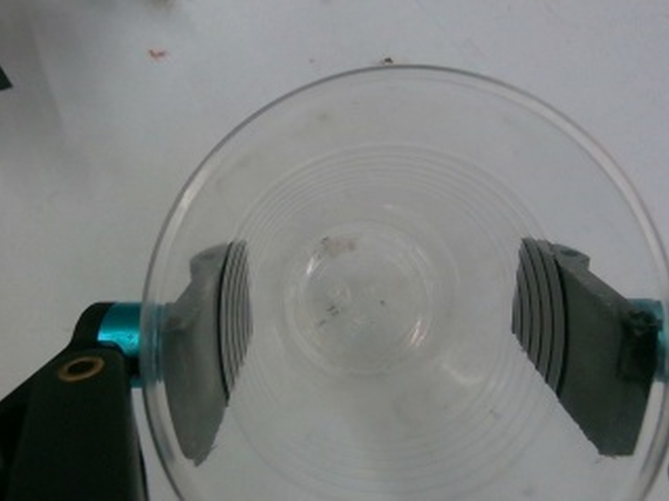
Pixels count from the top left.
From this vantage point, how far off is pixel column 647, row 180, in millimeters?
226 millimeters.
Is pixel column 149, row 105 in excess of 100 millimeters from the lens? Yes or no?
Yes.
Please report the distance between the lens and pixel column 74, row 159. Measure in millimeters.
248 millimeters.
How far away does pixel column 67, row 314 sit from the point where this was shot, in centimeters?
22.1 centimeters.
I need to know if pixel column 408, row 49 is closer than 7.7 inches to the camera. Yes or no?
No.
